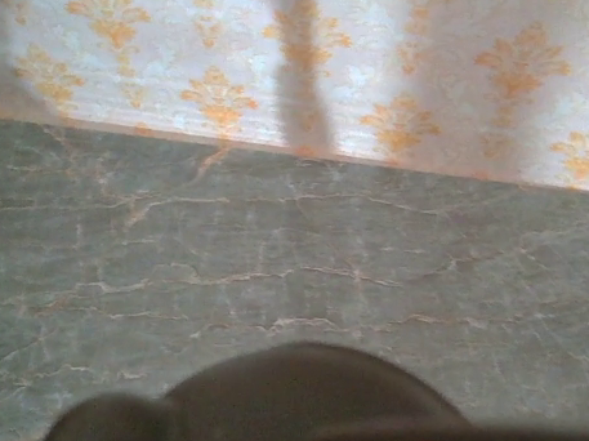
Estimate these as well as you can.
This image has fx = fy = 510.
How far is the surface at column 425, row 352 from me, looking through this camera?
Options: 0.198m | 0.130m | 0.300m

0.300m

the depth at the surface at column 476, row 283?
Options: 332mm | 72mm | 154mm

332mm

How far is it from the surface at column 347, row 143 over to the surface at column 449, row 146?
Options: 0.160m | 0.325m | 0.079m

0.079m

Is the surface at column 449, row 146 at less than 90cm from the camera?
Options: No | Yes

Yes

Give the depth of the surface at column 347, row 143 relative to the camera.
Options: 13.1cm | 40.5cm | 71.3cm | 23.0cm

40.5cm

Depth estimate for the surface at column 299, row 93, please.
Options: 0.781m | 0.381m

0.381m

